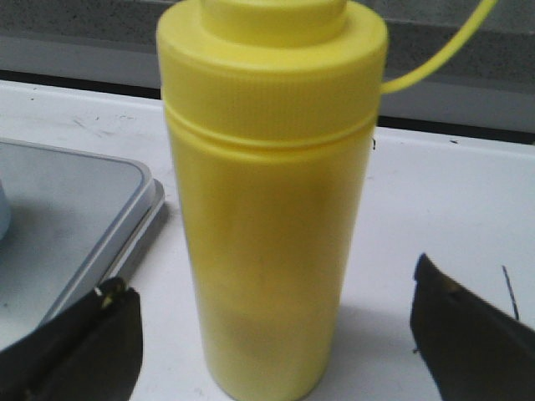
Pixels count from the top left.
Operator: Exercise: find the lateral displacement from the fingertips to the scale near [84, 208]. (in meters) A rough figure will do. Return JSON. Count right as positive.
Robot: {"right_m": -0.11}
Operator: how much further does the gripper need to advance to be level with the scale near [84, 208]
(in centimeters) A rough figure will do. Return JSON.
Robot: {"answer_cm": 12}
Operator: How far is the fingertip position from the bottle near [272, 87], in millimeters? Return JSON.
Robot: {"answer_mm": 60}
